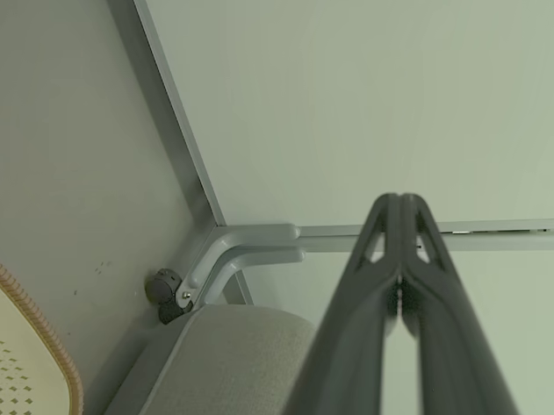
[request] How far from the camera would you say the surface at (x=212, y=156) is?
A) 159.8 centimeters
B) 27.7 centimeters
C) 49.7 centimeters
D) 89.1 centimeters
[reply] D)
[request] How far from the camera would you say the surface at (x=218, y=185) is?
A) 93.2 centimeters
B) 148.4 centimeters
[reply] A)
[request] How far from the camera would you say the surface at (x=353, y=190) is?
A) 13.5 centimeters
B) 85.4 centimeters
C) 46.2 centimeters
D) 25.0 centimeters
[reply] B)
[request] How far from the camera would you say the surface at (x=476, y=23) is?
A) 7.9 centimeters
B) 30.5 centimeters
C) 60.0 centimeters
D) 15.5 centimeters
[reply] C)
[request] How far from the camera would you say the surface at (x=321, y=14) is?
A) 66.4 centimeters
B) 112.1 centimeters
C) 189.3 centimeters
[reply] A)
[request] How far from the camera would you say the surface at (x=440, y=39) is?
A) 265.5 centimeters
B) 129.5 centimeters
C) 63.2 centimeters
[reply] C)
